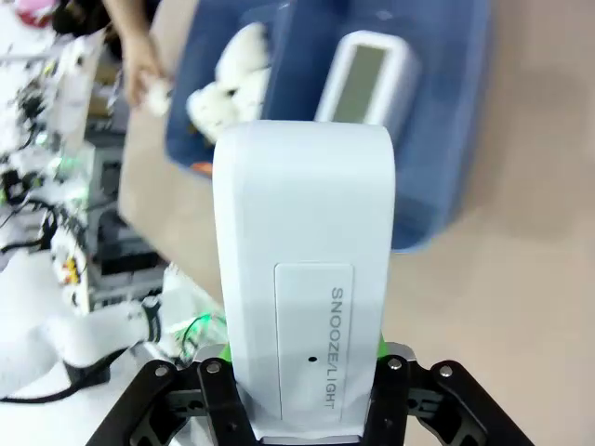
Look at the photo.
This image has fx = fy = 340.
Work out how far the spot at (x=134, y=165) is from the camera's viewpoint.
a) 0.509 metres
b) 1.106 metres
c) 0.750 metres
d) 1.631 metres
c)
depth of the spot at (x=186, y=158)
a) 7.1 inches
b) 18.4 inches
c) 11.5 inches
b)
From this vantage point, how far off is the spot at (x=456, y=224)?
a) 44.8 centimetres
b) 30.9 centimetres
b)
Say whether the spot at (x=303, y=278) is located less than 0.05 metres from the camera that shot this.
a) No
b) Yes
a)
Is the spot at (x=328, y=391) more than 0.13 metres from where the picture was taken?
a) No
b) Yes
a)
